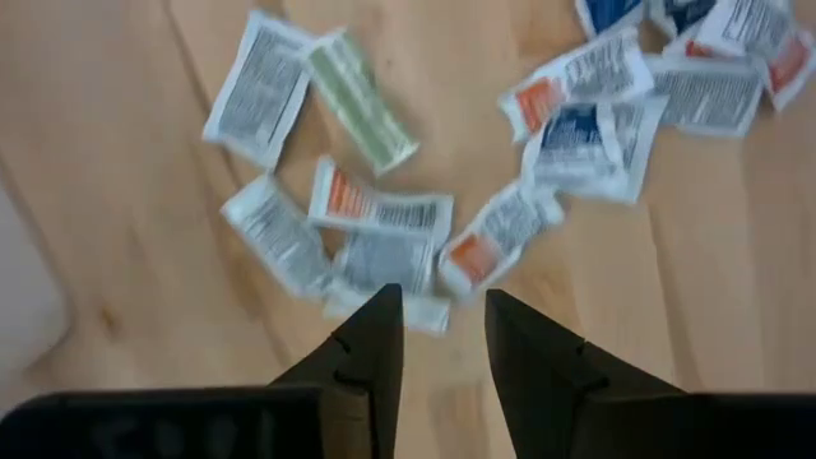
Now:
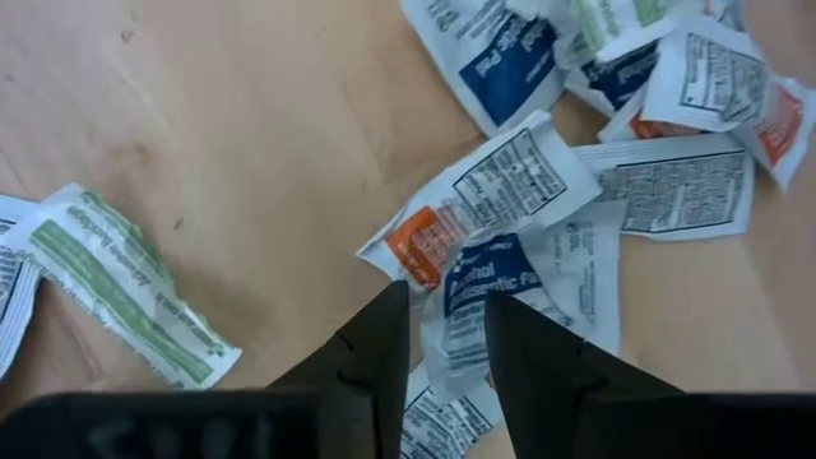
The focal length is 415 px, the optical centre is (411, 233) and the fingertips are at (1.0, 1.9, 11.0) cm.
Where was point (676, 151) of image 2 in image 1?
[710, 68]
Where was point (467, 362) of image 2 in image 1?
[544, 183]
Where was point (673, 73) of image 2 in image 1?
[723, 13]
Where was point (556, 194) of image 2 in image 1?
[625, 84]
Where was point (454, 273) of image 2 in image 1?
[551, 123]
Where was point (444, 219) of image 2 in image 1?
[554, 88]
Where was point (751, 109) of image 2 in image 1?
[769, 49]
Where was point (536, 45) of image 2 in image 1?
out of view
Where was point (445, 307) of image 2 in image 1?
[542, 142]
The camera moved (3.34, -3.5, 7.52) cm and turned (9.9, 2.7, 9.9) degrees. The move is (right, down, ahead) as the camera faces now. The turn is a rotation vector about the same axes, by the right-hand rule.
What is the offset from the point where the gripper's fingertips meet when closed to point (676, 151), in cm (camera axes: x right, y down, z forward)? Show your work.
Same point in image 1: (710, 68)
Lens distortion: too large to triangulate
Estimated depth ≈ 10.9 cm
Right of the camera = (x - centre x) · depth / focal length = (676 - 411) · 10.9 / 415 = 7.0 cm
Down from the camera = (y - centre y) · depth / focal length = (151 - 233) · 10.9 / 415 = -2.2 cm
Offset = (right, down, depth) - fingertips = (7.0, -2.2, 10.9) - (1.0, 1.9, 11.0) = (6.0, -4.1, -0.1) cm
Between the fingers? no
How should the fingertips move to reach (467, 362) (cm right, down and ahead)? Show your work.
Same point in image 1: (544, 183)
Lens distortion: small
Without the rotation = (544, 183) rotated by (-9.9, -2.7, -9.9) degrees = (517, 235)
Parallax in y = 235 - 362 = -127 px
Pixels from centre = 235 - 233 = 2 px
Depth = (focal length · move down - pixels from centre · move ahead) / parallax = (415 · (-3.5) - 2 · 7.52) / (-127) = (-1452.5 - 15.04) / (-127) = -1467.54 / (-127) = 11.6 cm
Right of the camera = (x - centre x) · depth / focal length = (467 - 411) · 11.6 / 415 = 1.6 cm
Down from the camera = (y - centre y) · depth / focal length = (362 - 233) · 11.6 / 415 = 3.6 cm
Offset = (right, down, depth) - fingertips = (1.6, 3.6, 11.6) - (1.0, 1.9, 11.0) = (0.6, 1.7, 0.6) cm
Between the fingers? maybe
